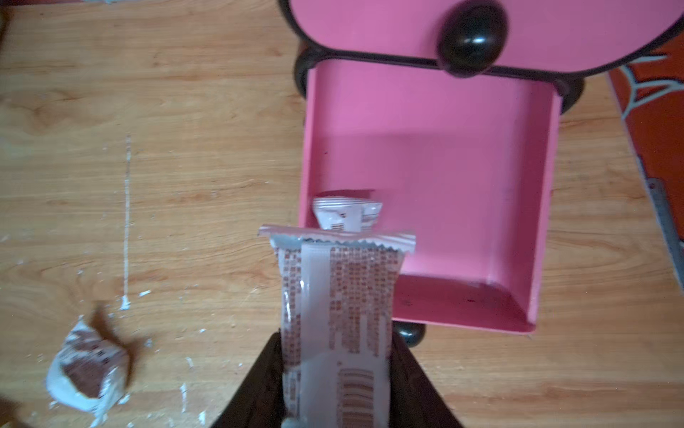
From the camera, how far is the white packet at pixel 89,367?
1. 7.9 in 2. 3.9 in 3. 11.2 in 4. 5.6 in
1. 7.9 in
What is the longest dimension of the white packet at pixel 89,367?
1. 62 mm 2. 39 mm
1. 62 mm
